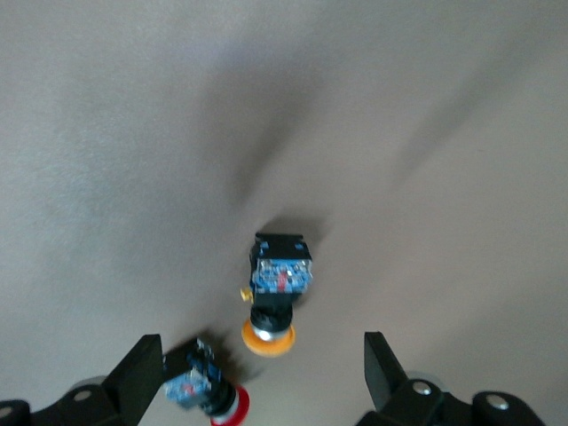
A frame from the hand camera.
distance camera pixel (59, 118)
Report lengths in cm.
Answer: Pixel (59, 118) is at a depth of 17.1 centimeters.
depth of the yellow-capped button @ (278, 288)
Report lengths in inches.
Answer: The yellow-capped button @ (278, 288) sits 8.3 inches from the camera.
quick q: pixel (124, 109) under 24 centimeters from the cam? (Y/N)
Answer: Y
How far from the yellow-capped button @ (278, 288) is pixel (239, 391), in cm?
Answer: Measured point to point, pixel (239, 391) and the yellow-capped button @ (278, 288) are 13.5 centimeters apart.
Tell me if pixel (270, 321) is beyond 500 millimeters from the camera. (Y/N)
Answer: N
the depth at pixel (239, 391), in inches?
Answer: The range from the camera to pixel (239, 391) is 11.4 inches.
